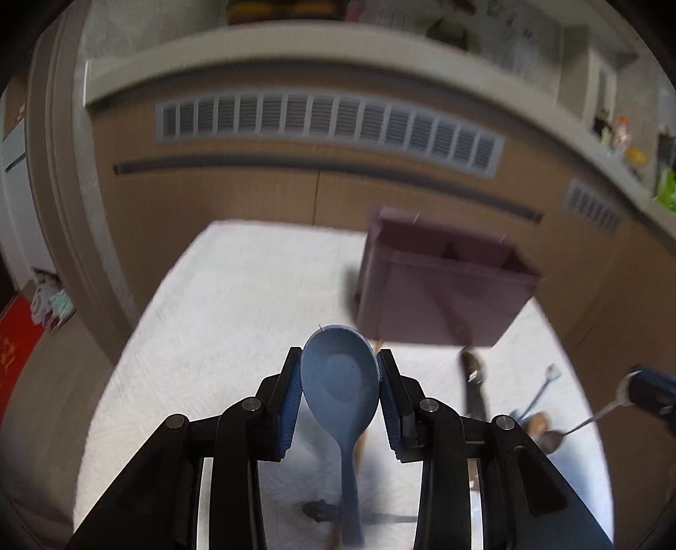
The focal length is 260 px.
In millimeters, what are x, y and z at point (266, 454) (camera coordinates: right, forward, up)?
(-21, 61, -48)

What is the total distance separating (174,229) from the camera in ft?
1.457

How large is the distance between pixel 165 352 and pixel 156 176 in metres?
0.367

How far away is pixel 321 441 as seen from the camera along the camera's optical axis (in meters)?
0.173

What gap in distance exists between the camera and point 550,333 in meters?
0.299

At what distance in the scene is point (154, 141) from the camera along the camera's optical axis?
0.329m

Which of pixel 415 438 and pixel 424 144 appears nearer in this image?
pixel 415 438

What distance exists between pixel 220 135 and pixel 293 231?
20.9 cm

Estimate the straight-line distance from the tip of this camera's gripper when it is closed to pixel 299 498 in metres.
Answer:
0.115

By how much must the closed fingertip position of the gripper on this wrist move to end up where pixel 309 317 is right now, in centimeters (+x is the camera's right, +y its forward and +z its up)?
(-3.0, 14.3, 0.2)

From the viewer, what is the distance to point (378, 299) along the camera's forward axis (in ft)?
0.763

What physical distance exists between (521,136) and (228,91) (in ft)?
1.616

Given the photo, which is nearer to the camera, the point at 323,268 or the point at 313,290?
the point at 313,290

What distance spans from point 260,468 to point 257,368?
91 mm

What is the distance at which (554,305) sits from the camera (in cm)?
54.0

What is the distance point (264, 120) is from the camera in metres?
0.330

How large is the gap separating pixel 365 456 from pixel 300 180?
1.269ft

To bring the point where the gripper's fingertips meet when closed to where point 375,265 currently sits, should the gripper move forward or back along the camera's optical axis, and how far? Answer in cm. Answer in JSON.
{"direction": "forward", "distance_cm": 8.4}

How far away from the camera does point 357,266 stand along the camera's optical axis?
0.360 metres

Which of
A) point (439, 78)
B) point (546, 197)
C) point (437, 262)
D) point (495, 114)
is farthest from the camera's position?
point (546, 197)

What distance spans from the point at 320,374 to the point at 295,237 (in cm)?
32.6

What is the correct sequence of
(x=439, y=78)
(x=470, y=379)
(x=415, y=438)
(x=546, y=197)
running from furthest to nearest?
(x=546, y=197) → (x=439, y=78) → (x=470, y=379) → (x=415, y=438)

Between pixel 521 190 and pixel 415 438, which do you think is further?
pixel 521 190

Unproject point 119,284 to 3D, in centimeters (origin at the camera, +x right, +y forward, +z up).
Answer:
(-56.9, 49.6, 0.3)

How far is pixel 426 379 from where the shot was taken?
229 millimetres

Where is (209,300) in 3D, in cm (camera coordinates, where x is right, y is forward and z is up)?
(-14.5, 26.7, -1.6)

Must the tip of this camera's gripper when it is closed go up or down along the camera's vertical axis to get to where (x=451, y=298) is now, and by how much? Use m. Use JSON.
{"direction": "up", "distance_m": 0.023}
